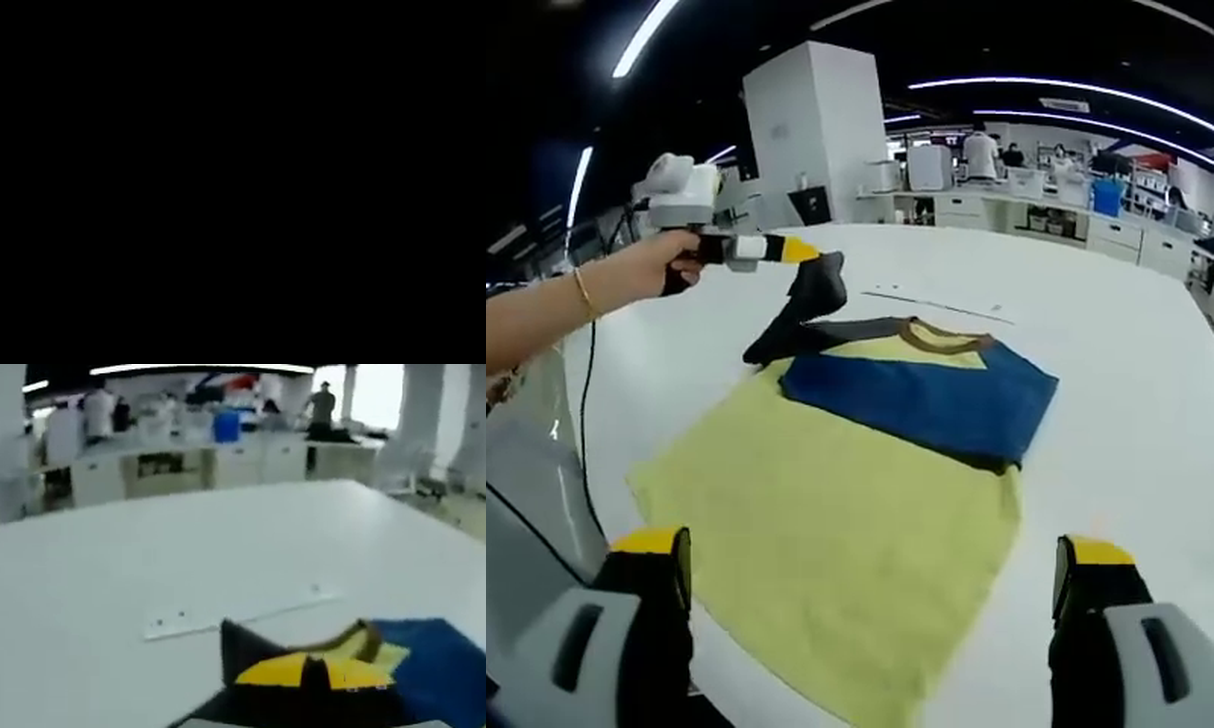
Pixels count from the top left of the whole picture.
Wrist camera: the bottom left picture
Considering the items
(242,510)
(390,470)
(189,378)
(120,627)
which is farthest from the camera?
(189,378)

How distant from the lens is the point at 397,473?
2187mm

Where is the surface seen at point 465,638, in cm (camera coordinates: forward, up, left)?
(26.1, -12.5, -27.4)

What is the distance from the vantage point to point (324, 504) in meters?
0.774

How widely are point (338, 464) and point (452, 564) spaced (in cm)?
292.0

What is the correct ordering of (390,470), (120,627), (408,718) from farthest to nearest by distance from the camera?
(390,470)
(120,627)
(408,718)

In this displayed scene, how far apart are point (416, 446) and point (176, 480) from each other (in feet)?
11.050

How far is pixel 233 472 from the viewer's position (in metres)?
2.185

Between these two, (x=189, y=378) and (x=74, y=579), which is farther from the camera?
(x=189, y=378)

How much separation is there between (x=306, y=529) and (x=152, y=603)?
36.9 cm

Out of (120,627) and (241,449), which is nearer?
(120,627)

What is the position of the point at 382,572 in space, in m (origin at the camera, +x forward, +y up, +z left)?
(0.438, -0.046, -0.235)

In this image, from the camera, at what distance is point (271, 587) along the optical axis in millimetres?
421

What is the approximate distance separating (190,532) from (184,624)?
28.9 centimetres

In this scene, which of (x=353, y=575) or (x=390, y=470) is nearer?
(x=353, y=575)

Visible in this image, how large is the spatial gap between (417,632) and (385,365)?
5.983 m

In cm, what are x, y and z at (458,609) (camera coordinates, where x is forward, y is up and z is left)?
(32.4, -10.1, -31.7)

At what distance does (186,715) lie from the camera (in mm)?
234

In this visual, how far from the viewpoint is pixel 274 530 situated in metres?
0.607

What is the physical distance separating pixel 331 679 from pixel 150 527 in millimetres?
625

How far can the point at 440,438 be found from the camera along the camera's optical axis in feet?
10.354

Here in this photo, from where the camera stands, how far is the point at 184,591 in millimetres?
419

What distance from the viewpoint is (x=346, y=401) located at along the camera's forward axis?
5320mm
